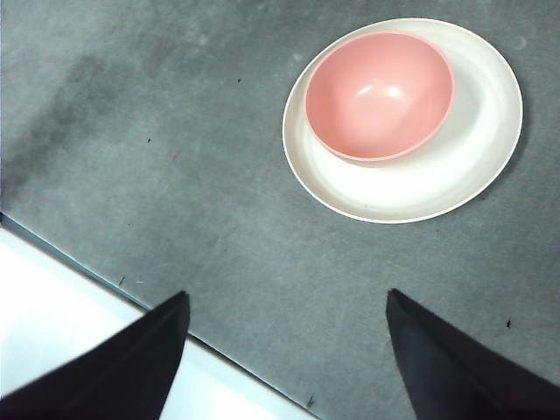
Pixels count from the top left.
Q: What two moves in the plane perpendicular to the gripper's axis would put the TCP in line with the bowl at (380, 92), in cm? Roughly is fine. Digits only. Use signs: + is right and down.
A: +9, -4
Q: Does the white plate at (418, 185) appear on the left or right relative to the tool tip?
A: right
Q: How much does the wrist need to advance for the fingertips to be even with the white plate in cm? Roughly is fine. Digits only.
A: 23
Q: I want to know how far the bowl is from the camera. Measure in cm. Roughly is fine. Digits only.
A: 39
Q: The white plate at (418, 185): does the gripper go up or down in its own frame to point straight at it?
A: down
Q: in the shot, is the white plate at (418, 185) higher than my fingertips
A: yes
